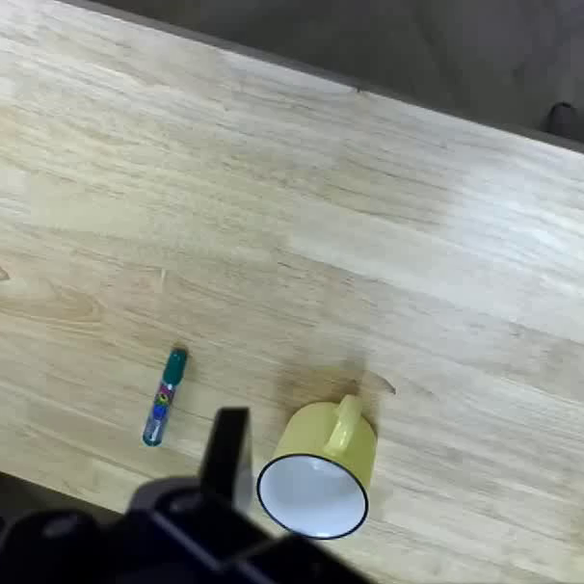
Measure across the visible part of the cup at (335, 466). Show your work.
Physical size ≈ 8.4 cm
Edges: (272, 459), (371, 471)
Apparent size = √((371 - 272)² + (471 - 459)²) = 100 px
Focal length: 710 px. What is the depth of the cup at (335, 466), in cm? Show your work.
Distance = focal length · physical size / apparent size = 710 · 8.4 / 100 = 59.6 cm
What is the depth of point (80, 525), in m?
0.108
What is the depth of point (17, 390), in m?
0.735
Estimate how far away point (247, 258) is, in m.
0.588
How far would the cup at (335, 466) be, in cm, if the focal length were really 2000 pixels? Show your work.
Distance = focal length · physical size / apparent size = 2000 · 8.4 / 100 = 168.0 cm
